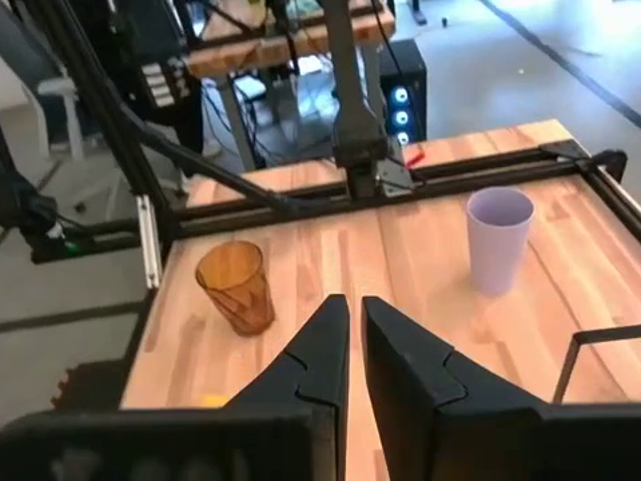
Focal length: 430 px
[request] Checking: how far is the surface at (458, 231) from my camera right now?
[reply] It's 2.2 ft away.
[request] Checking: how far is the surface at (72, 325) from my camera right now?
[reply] It's 6.3 ft away.
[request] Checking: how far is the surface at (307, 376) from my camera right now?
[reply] It's 0.2 ft away.
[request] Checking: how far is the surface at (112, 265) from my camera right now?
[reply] It's 7.2 ft away.
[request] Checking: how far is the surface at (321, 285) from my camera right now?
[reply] It's 2.2 ft away.
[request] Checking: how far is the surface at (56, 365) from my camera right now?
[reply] It's 5.8 ft away.
